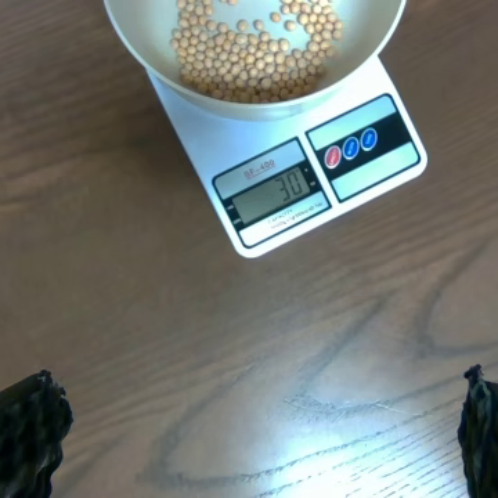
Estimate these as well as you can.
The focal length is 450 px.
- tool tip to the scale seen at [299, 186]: 23.2 centimeters
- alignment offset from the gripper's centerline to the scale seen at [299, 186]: right 2.1 centimeters, then down 2.6 centimeters
